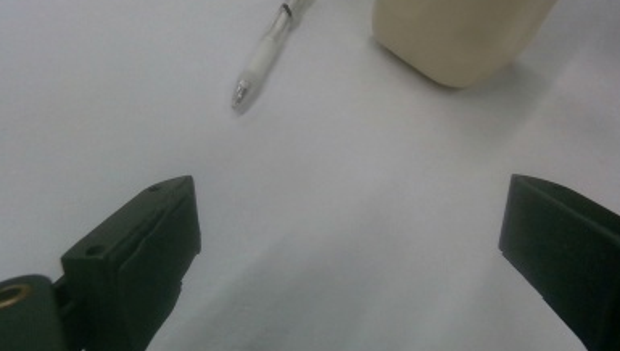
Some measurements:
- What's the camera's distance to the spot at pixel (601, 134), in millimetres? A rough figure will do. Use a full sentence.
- The distance between the lens and the spot at pixel (601, 134) is 194 millimetres.
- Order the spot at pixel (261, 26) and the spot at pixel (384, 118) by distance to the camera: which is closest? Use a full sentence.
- Comparing the spot at pixel (261, 26) with the spot at pixel (384, 118), the nearer to the camera is the spot at pixel (384, 118).
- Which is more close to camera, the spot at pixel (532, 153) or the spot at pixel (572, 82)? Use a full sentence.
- Comparing the spot at pixel (532, 153) with the spot at pixel (572, 82), the nearer to the camera is the spot at pixel (532, 153).
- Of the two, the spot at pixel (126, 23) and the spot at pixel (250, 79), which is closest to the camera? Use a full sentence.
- The nearer to the camera, of the spot at pixel (126, 23) and the spot at pixel (250, 79), is the spot at pixel (250, 79).
